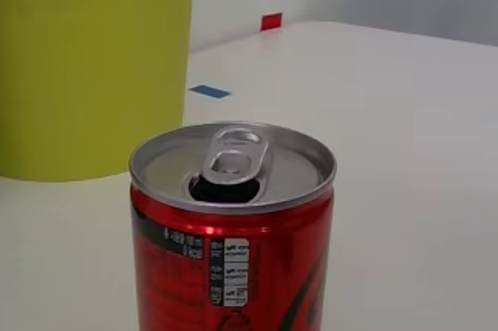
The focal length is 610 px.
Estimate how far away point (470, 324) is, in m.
0.25
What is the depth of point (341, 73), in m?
0.58
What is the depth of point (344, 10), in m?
0.86
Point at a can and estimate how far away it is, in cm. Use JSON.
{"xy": [231, 252], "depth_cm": 13.7}
